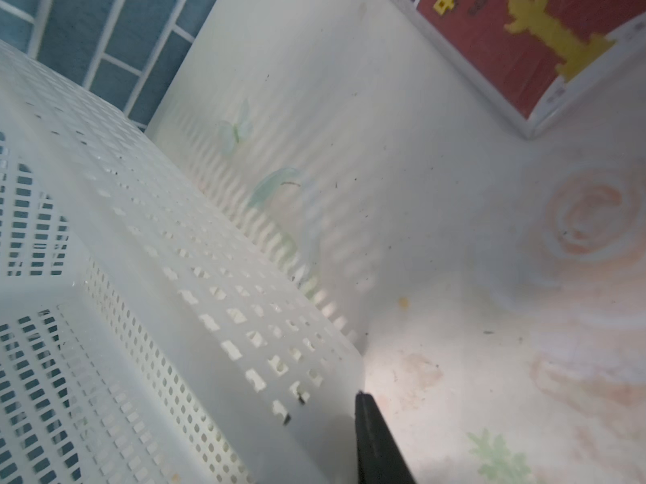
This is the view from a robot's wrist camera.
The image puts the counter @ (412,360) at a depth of 14.3 cm.
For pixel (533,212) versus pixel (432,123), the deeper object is pixel (432,123).
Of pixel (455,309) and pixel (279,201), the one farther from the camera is pixel (279,201).
